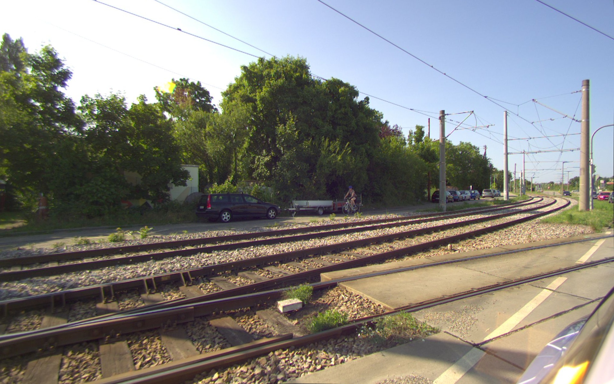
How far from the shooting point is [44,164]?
49.4 ft

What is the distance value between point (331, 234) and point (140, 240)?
6.09 meters

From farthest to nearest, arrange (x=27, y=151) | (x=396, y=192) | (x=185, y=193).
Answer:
(x=396, y=192), (x=185, y=193), (x=27, y=151)

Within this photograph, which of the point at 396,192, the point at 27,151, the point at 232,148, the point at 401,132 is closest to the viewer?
the point at 27,151

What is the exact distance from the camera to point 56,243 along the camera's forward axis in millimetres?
10068

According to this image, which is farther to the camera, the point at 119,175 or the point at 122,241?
the point at 119,175

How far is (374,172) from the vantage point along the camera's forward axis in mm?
28593

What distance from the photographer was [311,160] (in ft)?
79.2

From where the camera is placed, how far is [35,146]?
568 inches

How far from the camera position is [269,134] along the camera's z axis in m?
24.1

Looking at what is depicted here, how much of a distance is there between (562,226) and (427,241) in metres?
7.36

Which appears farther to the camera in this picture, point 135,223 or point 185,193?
point 185,193

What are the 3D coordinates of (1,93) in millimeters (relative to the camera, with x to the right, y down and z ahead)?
(-14402, -4341, 15147)

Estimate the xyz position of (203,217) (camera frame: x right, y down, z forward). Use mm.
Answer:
(-4886, 1383, 15655)

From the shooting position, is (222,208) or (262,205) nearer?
(222,208)

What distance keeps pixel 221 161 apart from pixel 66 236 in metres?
11.2

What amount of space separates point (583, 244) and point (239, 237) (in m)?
9.57

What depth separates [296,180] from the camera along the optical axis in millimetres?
22411

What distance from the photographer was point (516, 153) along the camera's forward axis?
128 ft

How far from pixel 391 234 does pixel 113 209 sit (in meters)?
13.4

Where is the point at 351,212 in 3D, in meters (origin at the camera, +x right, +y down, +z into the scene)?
(3.06, 1.44, 20.06)

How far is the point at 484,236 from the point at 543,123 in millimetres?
17628

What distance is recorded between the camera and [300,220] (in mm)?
17151
